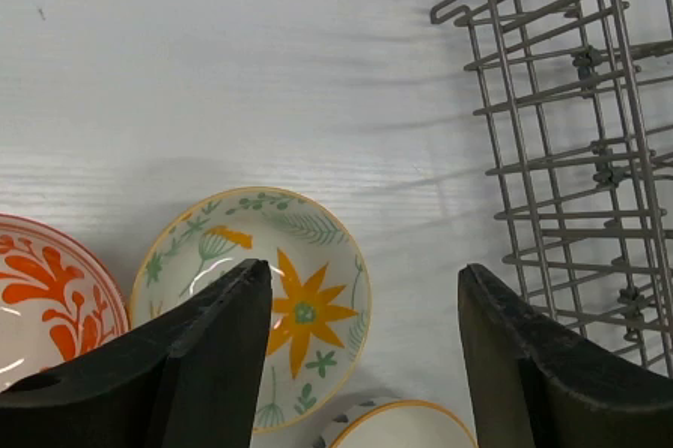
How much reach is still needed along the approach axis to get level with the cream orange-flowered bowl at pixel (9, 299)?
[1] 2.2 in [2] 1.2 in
[1] 2.2 in
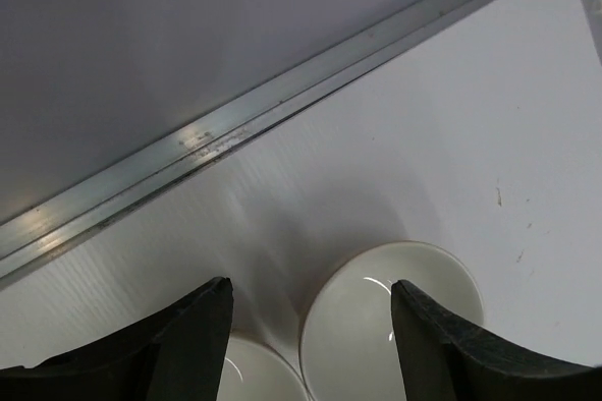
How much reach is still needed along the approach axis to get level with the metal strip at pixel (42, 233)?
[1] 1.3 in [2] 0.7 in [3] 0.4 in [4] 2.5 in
[4] 2.5 in
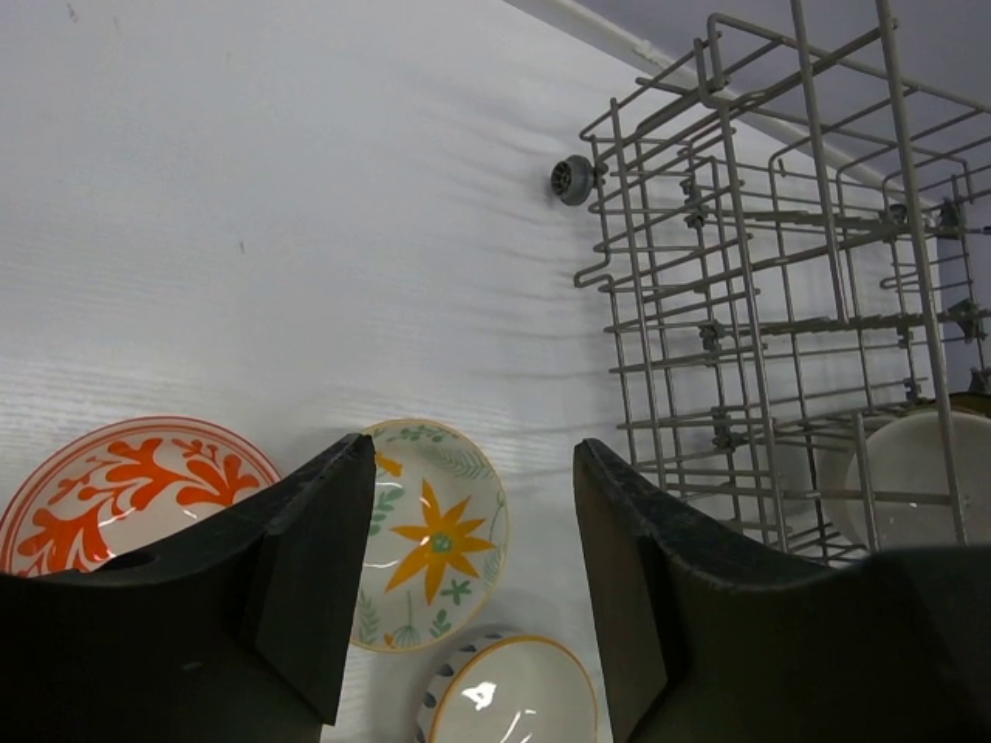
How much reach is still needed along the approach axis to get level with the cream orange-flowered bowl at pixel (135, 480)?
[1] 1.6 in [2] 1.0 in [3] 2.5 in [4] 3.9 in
[3] 2.5 in
